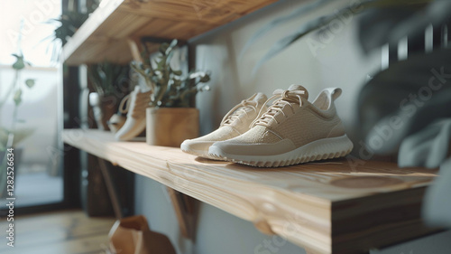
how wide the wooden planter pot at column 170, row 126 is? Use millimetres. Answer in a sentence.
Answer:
The wooden planter pot at column 170, row 126 measures 113 millimetres across.
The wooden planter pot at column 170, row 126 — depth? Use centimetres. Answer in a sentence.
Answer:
The distance between the lens and the wooden planter pot at column 170, row 126 is 129.6 centimetres.
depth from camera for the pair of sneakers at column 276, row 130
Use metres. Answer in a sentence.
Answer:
The pair of sneakers at column 276, row 130 appears at a camera distance of 0.825 metres.
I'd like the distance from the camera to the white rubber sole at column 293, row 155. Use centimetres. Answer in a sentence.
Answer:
The white rubber sole at column 293, row 155 has a depth from the camera of 82.4 centimetres.
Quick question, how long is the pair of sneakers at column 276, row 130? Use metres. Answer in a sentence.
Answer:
The longest measurement of the pair of sneakers at column 276, row 130 is around 0.305 metres.
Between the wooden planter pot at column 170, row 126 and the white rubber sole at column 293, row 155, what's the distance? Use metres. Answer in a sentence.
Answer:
A straight line from the wooden planter pot at column 170, row 126 to the white rubber sole at column 293, row 155 would be 0.551 metres long.
